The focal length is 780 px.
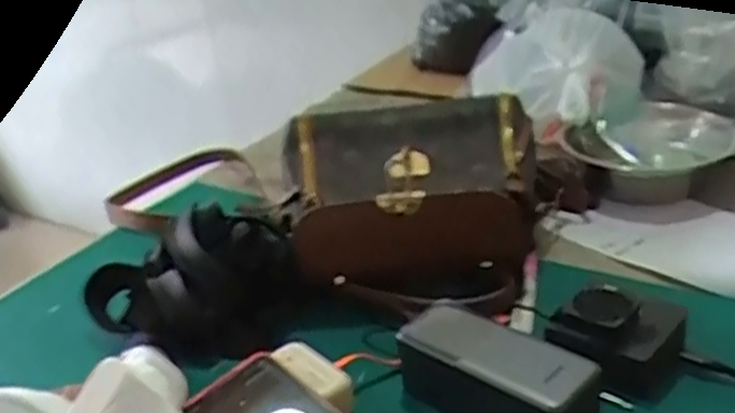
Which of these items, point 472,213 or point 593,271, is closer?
point 472,213

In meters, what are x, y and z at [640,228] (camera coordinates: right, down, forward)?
(0.249, 0.020, 0.711)

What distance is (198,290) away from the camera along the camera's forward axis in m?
0.597

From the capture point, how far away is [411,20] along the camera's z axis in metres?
1.093

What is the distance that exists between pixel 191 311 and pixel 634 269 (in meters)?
0.362

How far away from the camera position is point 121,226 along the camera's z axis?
32.23 inches

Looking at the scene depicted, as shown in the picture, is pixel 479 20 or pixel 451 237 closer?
pixel 451 237

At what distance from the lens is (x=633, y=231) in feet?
2.320

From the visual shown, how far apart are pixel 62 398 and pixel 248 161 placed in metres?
0.426

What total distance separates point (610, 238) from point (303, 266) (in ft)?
0.928

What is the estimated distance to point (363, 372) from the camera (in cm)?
54.4

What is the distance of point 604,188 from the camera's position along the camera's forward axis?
0.739m

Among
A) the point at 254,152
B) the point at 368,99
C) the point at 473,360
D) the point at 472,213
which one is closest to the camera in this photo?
the point at 473,360

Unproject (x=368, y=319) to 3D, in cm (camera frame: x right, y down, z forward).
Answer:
(0.0, 8.7, 60.1)

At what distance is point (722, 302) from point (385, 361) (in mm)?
257

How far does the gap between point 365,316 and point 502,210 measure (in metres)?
0.133

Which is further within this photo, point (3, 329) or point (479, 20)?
point (479, 20)

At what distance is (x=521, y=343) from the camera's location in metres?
0.504

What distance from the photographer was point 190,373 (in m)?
0.590

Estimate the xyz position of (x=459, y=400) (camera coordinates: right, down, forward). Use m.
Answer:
(0.059, 0.125, 0.501)

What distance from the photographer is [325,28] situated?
1.357m

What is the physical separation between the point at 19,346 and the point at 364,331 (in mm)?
290

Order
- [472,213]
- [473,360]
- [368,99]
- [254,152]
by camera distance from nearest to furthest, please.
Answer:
[473,360]
[472,213]
[254,152]
[368,99]
